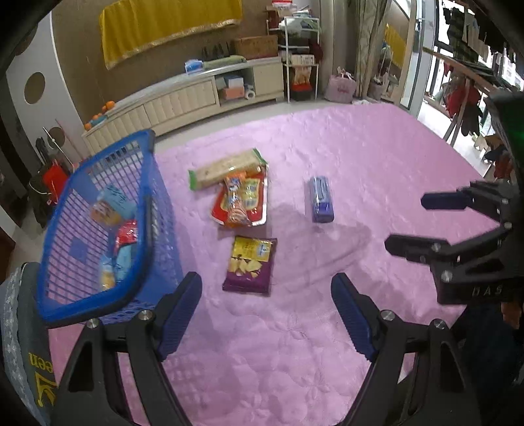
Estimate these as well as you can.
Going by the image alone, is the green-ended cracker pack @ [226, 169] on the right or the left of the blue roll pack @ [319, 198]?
left
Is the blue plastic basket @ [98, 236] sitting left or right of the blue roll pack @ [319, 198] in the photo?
left
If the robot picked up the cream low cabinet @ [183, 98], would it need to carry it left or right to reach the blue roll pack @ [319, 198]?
right
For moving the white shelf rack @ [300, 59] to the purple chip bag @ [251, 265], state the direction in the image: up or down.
down
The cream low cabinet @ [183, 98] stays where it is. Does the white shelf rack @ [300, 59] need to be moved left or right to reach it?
left
